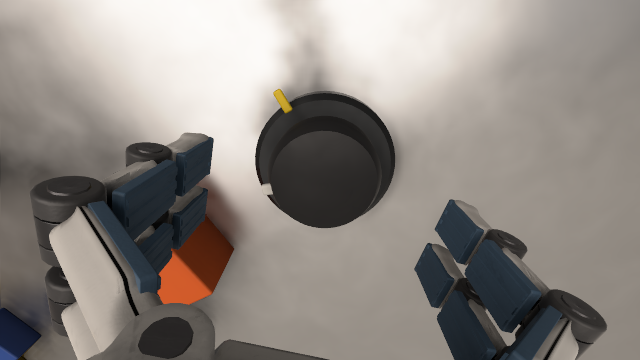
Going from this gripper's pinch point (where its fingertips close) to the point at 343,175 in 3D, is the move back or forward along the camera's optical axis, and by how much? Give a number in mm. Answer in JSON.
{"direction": "forward", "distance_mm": 25}

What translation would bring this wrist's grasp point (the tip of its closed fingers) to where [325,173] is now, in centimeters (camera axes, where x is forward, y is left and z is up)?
(2.4, -0.2, 1.9)

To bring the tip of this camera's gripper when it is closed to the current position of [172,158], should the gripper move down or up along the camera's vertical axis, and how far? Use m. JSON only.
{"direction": "up", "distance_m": 0.024}

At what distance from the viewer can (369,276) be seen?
10.54 inches

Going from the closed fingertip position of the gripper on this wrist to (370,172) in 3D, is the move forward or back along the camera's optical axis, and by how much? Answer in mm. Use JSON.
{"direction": "forward", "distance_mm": 27}

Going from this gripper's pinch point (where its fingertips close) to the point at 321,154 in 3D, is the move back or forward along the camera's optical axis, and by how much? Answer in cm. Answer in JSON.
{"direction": "forward", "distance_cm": 2.1}

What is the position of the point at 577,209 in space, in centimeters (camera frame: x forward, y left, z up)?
(23.3, -21.4, -2.4)

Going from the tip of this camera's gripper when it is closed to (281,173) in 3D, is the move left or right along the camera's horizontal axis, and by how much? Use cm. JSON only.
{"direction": "left", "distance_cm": 2.6}

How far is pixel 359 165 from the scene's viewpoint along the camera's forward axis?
17.2 cm

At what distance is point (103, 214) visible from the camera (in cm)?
6.8

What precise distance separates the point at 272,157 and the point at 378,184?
7.1cm

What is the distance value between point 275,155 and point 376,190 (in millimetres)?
68

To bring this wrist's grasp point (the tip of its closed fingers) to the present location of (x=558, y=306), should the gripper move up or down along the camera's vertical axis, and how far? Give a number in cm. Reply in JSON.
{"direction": "down", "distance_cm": 2.2}

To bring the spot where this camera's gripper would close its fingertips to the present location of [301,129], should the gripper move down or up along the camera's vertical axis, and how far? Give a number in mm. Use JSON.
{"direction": "up", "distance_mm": 46}

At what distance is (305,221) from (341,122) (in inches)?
2.75

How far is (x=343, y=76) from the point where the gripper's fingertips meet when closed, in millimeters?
102

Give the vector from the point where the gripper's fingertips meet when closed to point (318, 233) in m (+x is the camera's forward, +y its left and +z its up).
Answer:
(0.102, 0.003, -0.032)

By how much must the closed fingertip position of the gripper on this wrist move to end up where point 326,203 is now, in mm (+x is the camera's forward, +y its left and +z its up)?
(32, -2, 0)

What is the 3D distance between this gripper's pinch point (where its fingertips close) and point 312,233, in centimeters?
10.7

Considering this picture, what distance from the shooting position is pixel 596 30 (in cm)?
18.2
